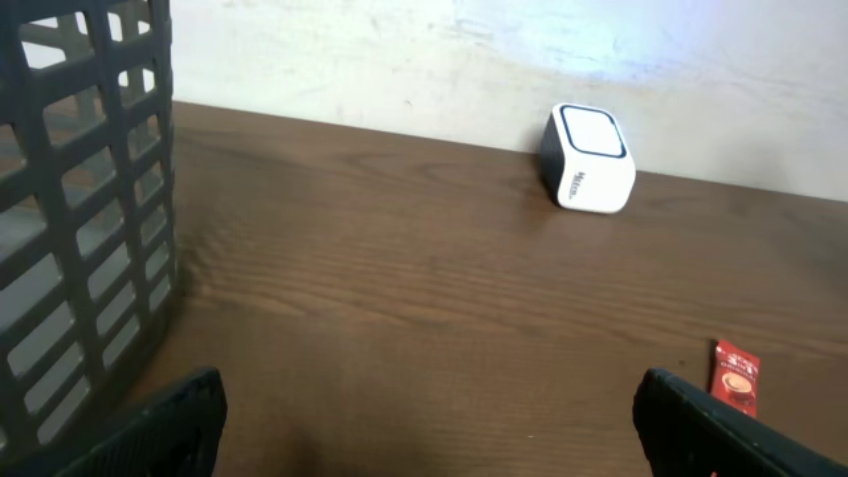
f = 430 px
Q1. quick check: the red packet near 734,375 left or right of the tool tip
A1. Right

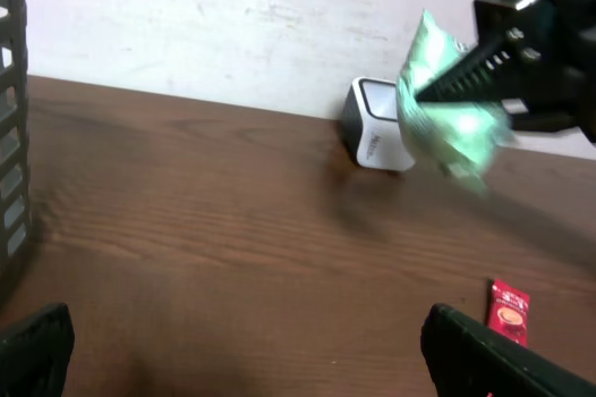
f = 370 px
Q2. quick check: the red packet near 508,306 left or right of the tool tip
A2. Right

